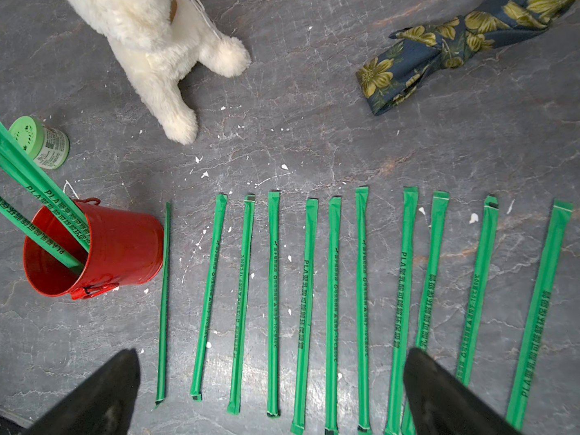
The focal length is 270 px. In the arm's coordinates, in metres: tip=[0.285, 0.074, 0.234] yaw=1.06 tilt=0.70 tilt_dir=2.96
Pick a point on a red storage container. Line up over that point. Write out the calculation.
Red storage container: pixel (127, 249)
Spot straight below the gripper: (329, 295)
Error right in the picture ≈ -0.224 m
Error up in the picture ≈ 0.046 m
Picture right, in the arm's axes = (cos(yaw), sin(yaw)) = (cos(1.06), sin(1.06)) = (0.489, 0.872)
Picture up, in the arm's axes = (-sin(yaw), cos(yaw)) = (-0.872, 0.489)
Move = error right × picture right + error up × picture up = -0.224 × (0.489, 0.872) + 0.046 × (-0.872, 0.489) = (-0.150, -0.173) m
Goal = tip + move = (0.285, 0.074) + (-0.150, -0.173) = (0.135, -0.099) m
Length of the move = √((-0.150)² + (-0.173)²) = 0.229 m
Lined up to begin with (within 0.02 m)? 0.229 ≥ 0.02, so no
